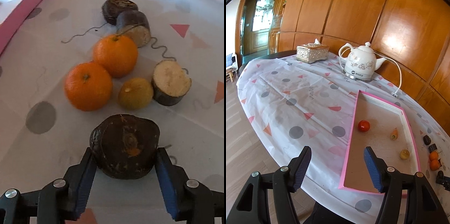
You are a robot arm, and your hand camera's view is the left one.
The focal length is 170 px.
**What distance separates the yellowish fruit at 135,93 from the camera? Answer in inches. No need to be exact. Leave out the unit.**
5

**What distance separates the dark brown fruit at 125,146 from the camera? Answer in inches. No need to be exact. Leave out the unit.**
4

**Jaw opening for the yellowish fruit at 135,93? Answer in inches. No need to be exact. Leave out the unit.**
1

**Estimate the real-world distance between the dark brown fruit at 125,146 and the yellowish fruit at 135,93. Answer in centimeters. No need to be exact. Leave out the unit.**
4

